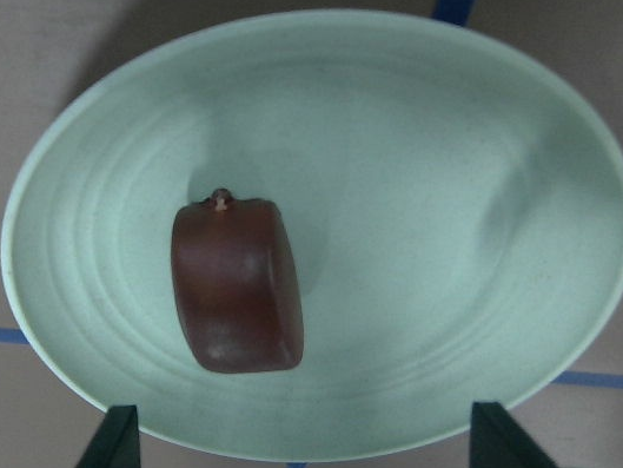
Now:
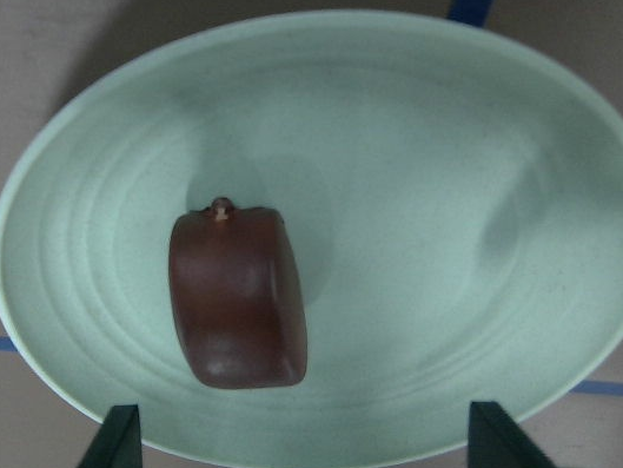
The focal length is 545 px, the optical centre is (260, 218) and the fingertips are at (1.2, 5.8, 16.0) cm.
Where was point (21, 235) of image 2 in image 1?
[31, 225]
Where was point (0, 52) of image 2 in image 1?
[13, 51]
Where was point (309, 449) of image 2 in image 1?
[307, 439]
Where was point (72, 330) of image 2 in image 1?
[78, 320]
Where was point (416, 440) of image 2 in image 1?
[411, 429]
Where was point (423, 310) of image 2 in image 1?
[415, 301]
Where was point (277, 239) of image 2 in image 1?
[274, 230]
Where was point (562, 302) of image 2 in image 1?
[547, 291]
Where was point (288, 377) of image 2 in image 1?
[285, 361]
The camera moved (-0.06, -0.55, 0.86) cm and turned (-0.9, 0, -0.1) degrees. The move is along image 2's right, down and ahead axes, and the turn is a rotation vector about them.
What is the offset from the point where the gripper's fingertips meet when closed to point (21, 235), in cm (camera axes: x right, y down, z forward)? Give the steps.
In image 1: (31, 225)
Lens distortion: small
With the camera's turn undone = (31, 225) rotated by (0.9, 0, 0.1) degrees = (31, 216)
Disparity in y = 216 − 235 = -19 px
Pixels from centre = 216 − 218 = -2 px
Depth = (focal length × move down − pixels from centre × move ahead) ÷ disparity = (545 × (-0.55) − (-2) × 0.86) ÷ (-19) = (-299.75 − (-1.72)) ÷ (-19) = -298.03 ÷ (-19) = 15.7 cm
Right of the camera = (x − centre x) × depth ÷ focal length = (21 − 260) × 15.7 ÷ 545 = -6.9 cm
Down from the camera = (y − centre y) × depth ÷ focal length = (235 − 218) × 15.7 ÷ 545 = 0.5 cm
Offset = (right, down, depth) − fingertips = (-6.9, 0.5, 15.7) − (1.2, 5.8, 16.0) = (-8.1, -5.3, -0.3) cm
If I closed now, would that point be between the fingertips? no
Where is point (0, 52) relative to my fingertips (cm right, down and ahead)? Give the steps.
In image 1: (13, 51)
Lens distortion: small
With the camera's turn undone = (13, 51) rotated by (0.9, 0, 0.1) degrees = (12, 41)
Disparity in x = 12 − 0 = 12 px
Pixels from centre = 12 − 260 = -248 px
Depth = (focal length × move right − pixels from centre × move ahead) ÷ disparity = (545 × (-0.06) − (-248) × 0.86) ÷ 12 = (-32.7 − (-213.28)) ÷ 12 = 180.58 ÷ 12 = 15.0 cm
Right of the camera = (x − centre x) × depth ÷ focal length = (0 − 260) × 15.0 ÷ 545 = -7.2 cm
Down from the camera = (y − centre y) × depth ÷ focal length = (52 − 218) × 15.0 ÷ 545 = -4.6 cm
Offset = (right, down, depth) − fingertips = (-7.2, -4.6, 15.0) − (1.2, 5.8, 16.0) = (-8.4, -10.4, -1.0) cm
If I closed now, would that point be between the fingertips? no
